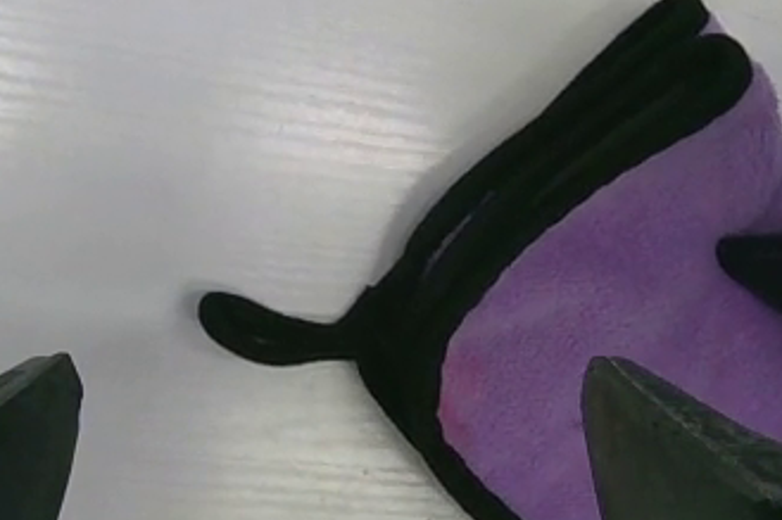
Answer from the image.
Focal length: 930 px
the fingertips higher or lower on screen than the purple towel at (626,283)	lower
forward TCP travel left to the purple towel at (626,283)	8.5 centimeters
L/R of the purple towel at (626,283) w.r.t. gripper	right
